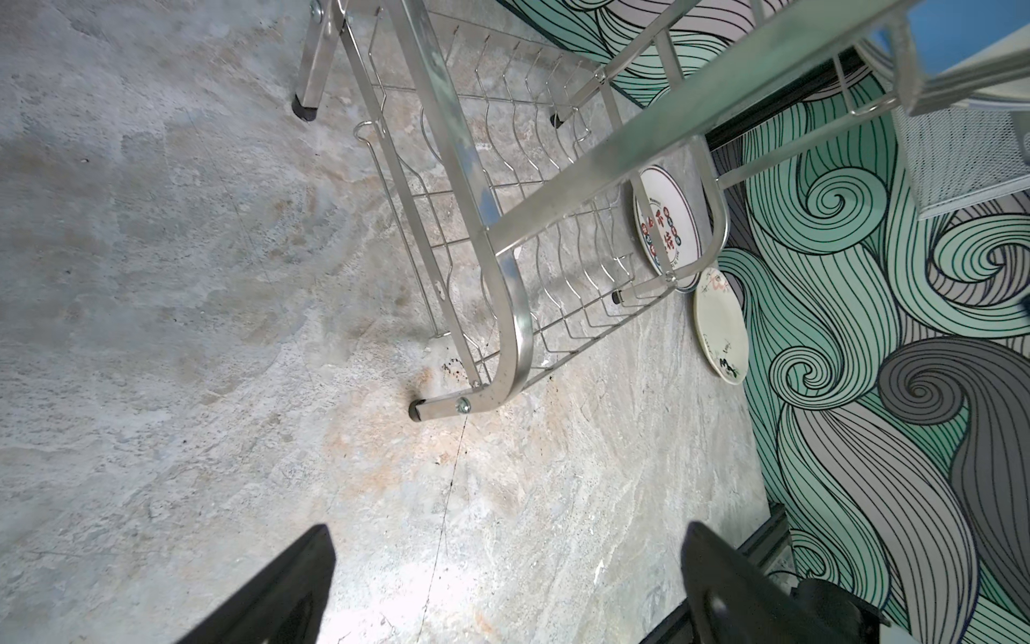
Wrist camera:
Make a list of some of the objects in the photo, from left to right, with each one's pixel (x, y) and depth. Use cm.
1. white floral plate: [670, 220], 62.3 cm
2. white floral plate: [721, 330], 66.4 cm

